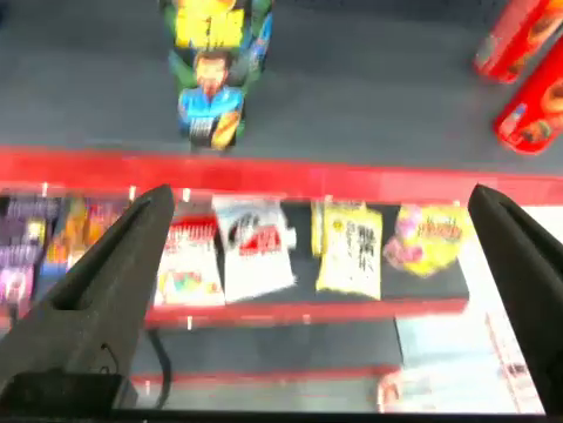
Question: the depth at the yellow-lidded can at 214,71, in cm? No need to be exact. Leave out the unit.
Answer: 30

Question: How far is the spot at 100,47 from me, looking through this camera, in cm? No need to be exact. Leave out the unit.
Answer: 45

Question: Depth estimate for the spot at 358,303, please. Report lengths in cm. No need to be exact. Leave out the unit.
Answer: 75

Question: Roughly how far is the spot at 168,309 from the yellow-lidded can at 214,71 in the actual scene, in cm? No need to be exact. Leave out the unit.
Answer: 52

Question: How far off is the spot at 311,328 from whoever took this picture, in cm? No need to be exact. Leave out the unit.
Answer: 110

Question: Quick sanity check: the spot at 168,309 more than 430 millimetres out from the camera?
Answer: Yes

